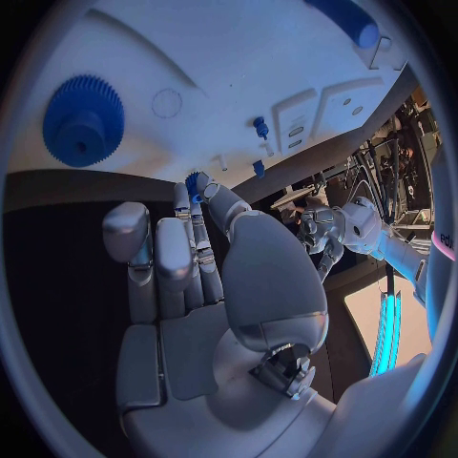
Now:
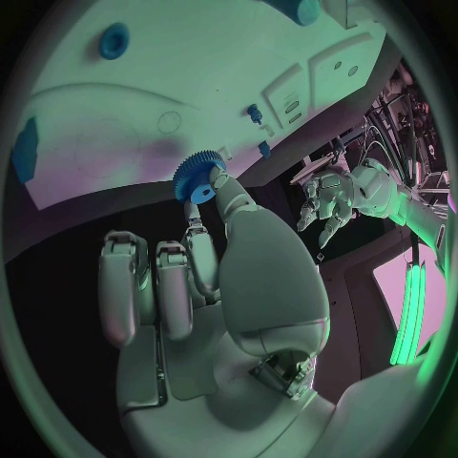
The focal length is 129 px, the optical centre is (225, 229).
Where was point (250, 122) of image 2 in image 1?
[254, 135]
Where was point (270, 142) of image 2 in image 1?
[265, 163]
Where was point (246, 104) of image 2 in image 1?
[254, 114]
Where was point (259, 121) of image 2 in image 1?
[264, 136]
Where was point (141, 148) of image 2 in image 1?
[126, 127]
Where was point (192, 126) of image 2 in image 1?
[192, 119]
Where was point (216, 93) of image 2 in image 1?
[229, 87]
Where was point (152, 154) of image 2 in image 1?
[137, 139]
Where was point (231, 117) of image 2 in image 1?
[235, 124]
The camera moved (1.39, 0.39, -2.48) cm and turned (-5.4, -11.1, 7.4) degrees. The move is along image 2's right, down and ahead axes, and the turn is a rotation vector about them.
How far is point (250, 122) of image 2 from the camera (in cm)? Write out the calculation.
In image 1: (254, 135)
Lens distortion: too large to triangulate
Depth ≈ 15.7 cm
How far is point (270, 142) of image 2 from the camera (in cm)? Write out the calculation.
In image 1: (265, 163)
Lens distortion: too large to triangulate
Depth ≈ 24.1 cm
